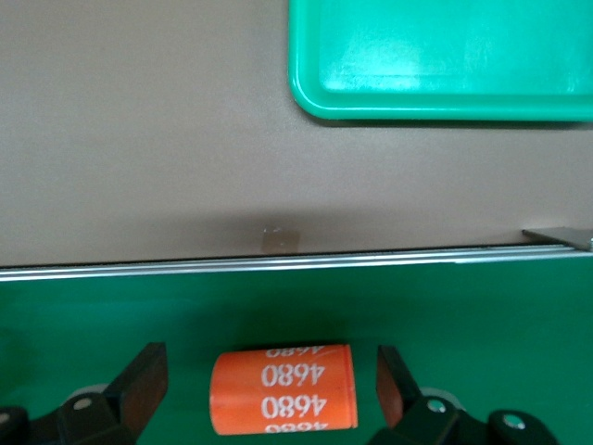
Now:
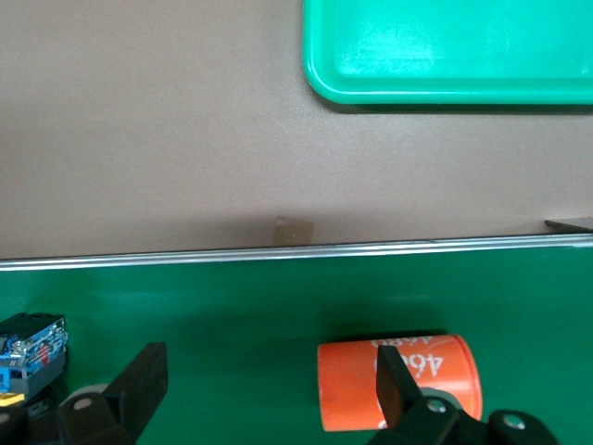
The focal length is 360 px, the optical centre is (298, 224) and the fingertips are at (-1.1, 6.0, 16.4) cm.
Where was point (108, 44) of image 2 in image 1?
[101, 58]
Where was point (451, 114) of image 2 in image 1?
[433, 128]
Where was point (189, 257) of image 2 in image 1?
[182, 266]
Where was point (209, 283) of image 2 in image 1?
[203, 290]
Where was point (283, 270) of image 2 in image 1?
[275, 279]
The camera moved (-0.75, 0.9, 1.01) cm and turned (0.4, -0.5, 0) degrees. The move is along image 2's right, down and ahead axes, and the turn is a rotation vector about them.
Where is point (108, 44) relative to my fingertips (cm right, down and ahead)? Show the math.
Match in image 1: (101, 58)
Lens distortion: small
Without the rotation = (101, 58) rotated by (-0.4, 0.5, 0) degrees = (106, 62)
Parallax in y = 62 - 44 = 18 px
Pixels from centre = 62 - 224 = -162 px
Depth = (focal length * move down - pixels from centre * move ahead) / parallax = (360 * 0.9 - (-162) * 1.01) / 18 = (324 - (-163.62)) / 18 = 487.62 / 18 = 27.1 cm
Right of the camera ~ -14.5 cm
Down from the camera ~ -13.7 cm
From the fingertips = (right, down, depth) - fingertips = (-14.5, -13.7, 27.1) - (-1.1, 6.0, 16.4) = (-13.4, -19.7, 10.7) cm
Between the fingers? no
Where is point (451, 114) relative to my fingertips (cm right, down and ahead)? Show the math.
Match in image 1: (433, 128)
Lens distortion: small
Without the rotation = (433, 128) rotated by (-0.4, 0.5, 0) degrees = (436, 130)
Parallax in y = 130 - 114 = 16 px
Pixels from centre = 130 - 224 = -94 px
Depth = (focal length * move down - pixels from centre * move ahead) / parallax = (360 * 0.9 - (-94) * 1.01) / 16 = (324 - (-94.94)) / 16 = 418.94 / 16 = 26.2 cm
Right of the camera = (x - centre x) * depth / focal length = (451 - 298) * 26.2 / 360 = 11.1 cm
Down from the camera = (y - centre y) * depth / focal length = (114 - 224) * 26.2 / 360 = -8.0 cm
From the fingertips = (right, down, depth) - fingertips = (11.1, -8.0, 26.2) - (-1.1, 6.0, 16.4) = (12.2, -14.0, 9.8) cm
Between the fingers? no
